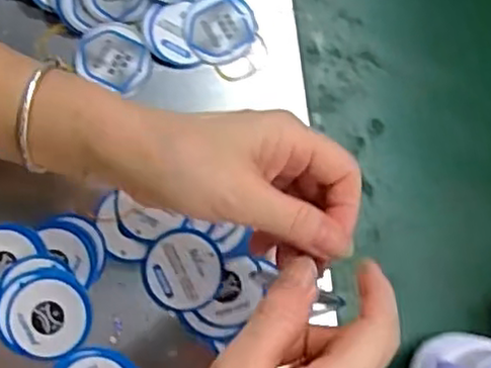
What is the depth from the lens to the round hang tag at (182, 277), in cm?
42.6
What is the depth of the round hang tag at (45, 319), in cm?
41.2
